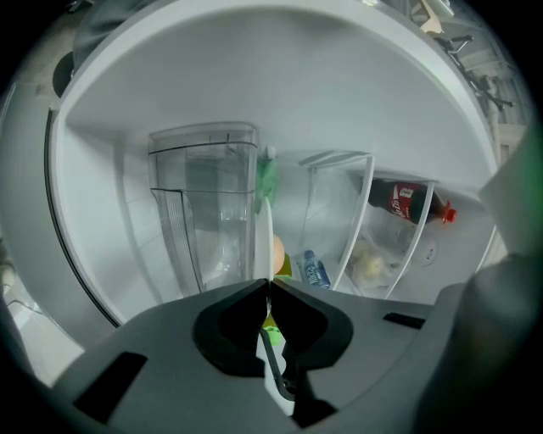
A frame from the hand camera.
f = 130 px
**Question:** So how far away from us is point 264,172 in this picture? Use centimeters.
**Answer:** It's 30.6 cm away.

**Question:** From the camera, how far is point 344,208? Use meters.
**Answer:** It's about 0.457 m away.

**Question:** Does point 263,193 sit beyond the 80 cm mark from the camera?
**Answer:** No

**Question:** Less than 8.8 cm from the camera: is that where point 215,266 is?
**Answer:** No

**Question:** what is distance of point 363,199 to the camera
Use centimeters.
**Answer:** 16.6 cm or so.

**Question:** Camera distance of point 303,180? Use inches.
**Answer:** It's roughly 16.8 in from the lens.

